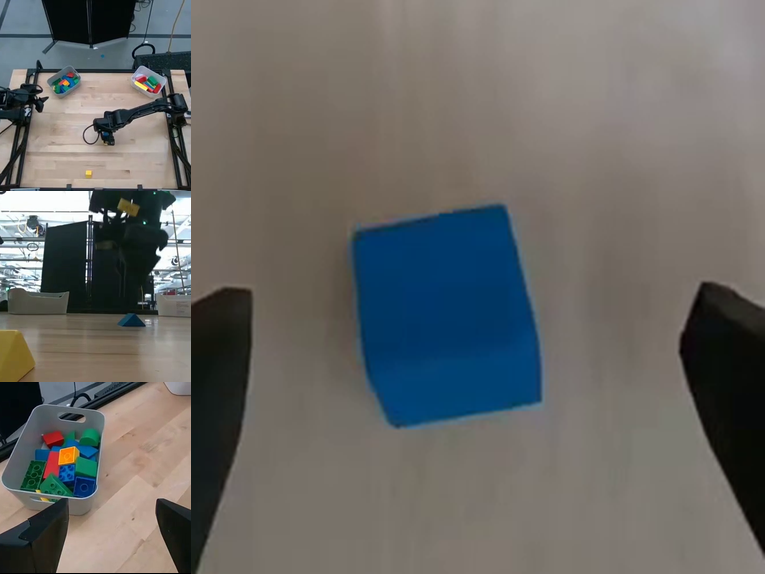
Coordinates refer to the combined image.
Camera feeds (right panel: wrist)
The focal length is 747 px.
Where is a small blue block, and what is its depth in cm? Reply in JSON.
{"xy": [449, 315], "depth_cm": 12.8}
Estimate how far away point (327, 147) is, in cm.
14.5
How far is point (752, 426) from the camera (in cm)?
8.9
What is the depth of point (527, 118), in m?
0.144
